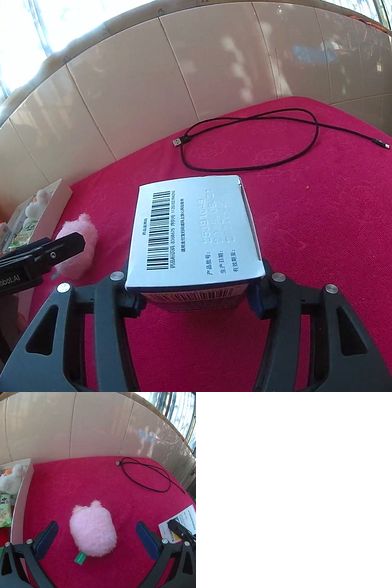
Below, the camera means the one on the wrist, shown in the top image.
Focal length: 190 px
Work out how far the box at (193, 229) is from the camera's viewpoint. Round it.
3in or so.

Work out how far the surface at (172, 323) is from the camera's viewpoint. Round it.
5in or so.

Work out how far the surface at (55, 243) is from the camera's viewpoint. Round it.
5in or so.

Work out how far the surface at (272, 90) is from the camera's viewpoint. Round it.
14in or so.

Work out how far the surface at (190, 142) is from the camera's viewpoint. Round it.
12in or so.

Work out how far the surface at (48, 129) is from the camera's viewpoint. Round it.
12in or so.

